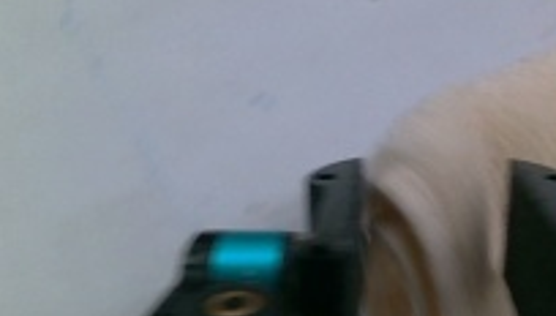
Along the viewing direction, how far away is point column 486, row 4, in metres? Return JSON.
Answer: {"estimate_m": 0.194}
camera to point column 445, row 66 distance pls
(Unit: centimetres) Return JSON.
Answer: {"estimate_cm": 18.1}
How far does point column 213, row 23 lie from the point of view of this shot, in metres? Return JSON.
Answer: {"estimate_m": 0.197}
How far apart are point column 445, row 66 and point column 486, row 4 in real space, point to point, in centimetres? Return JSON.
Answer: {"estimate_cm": 3.3}
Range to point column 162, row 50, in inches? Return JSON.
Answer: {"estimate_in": 7.6}
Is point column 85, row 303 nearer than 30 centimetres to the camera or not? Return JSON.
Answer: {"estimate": true}
